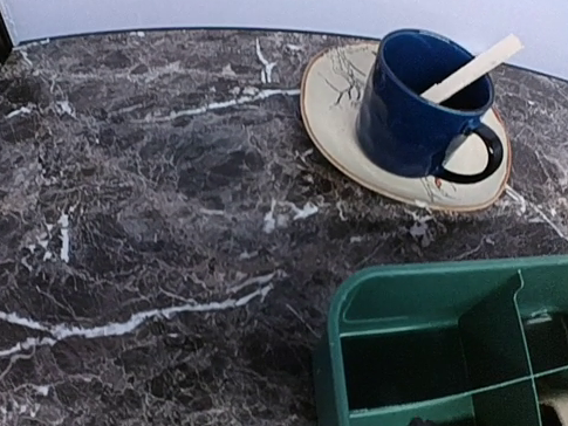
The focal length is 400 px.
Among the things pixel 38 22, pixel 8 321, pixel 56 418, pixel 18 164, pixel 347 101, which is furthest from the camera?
pixel 38 22

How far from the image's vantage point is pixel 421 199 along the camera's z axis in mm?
287

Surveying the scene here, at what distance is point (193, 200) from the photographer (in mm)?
287

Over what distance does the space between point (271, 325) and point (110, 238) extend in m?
0.13

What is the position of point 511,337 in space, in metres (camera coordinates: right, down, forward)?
(0.132, 0.070, 0.199)

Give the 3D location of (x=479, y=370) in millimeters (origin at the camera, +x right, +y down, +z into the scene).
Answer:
(129, 101, 228)

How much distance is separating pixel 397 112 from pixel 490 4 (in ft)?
1.00

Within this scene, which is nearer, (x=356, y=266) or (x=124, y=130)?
(x=356, y=266)

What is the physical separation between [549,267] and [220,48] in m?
0.34

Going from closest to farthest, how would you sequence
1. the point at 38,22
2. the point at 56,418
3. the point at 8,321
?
the point at 56,418 → the point at 8,321 → the point at 38,22

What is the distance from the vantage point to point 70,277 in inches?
9.60

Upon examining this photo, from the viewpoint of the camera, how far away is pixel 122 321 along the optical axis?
235 mm

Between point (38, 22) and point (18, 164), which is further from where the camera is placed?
point (38, 22)

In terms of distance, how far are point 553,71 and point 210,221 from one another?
21.89 inches

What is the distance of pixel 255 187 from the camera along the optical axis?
299mm

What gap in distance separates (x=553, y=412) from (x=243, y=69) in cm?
38.1

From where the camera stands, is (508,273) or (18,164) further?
(18,164)

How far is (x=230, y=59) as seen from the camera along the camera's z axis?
373mm

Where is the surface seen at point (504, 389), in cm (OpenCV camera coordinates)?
(13.2, 10.3, 19.9)

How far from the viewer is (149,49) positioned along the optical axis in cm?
37.1

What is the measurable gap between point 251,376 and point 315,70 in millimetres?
254

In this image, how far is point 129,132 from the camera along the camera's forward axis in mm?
312

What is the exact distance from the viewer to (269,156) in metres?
0.32
